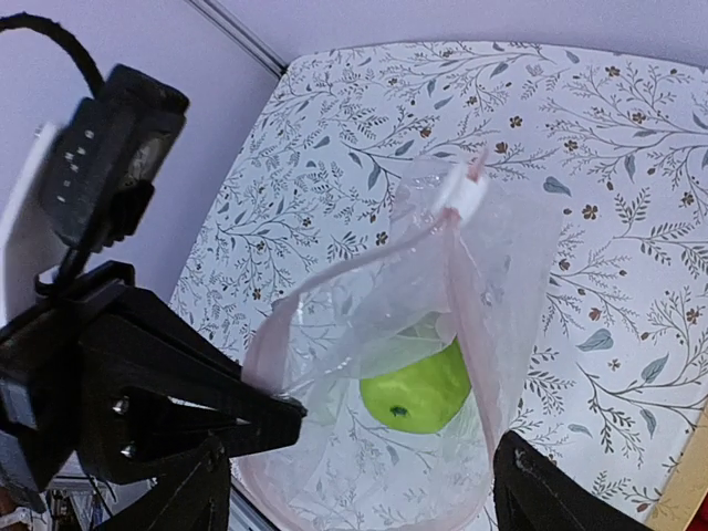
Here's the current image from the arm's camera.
<question>Is the bag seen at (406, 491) positioned to the left or right of the gripper in this frame? Answer in a sentence.</question>
<answer>The bag is positioned to the gripper's right.</answer>
<question>For the hand to aim right at the bag, up or down according to its camera? Answer in a sentence.</question>
<answer>For the fingers to point right at the bag, the wrist-cam view says move down.</answer>
<question>If the end effector travels 100 millimeters straight along where it's pointed, does it stop short of the bag? Answer yes or no.</question>
<answer>Yes.</answer>
